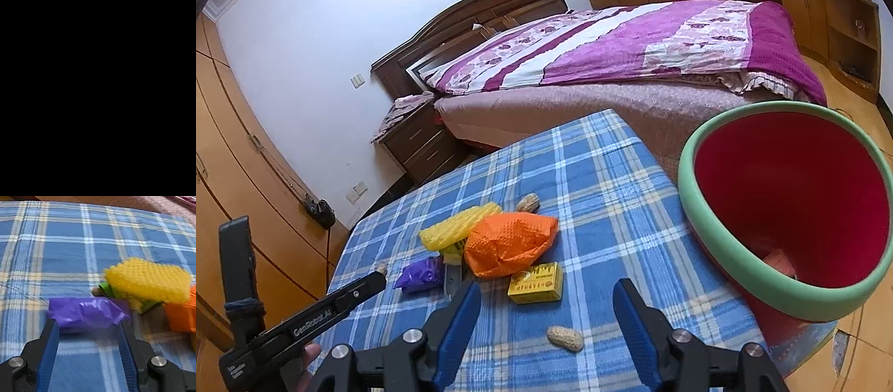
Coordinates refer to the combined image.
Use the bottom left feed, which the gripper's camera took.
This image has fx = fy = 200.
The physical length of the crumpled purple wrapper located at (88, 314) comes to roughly 0.071 meters.
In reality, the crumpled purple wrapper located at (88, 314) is 0.031 meters wide.
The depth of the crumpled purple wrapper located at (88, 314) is 0.175 meters.
